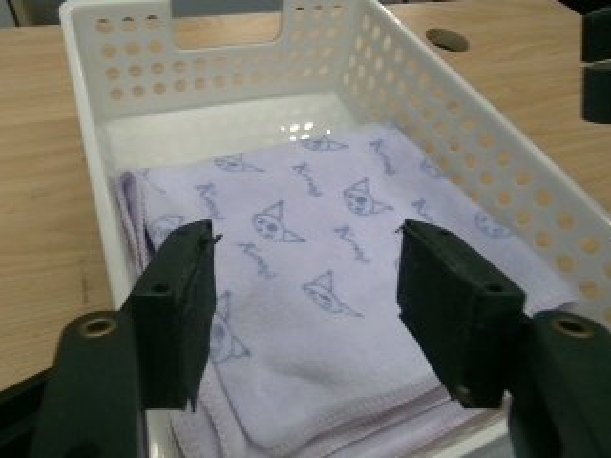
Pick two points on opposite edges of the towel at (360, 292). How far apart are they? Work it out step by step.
True size: about 16.5 cm
Edges: (292, 143), (417, 415)
Apparent size = sqrt((417 - 292)^2 + (415 - 143)^2) = 299 px
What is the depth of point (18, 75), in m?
0.321
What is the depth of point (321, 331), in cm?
17.9
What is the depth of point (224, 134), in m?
0.304
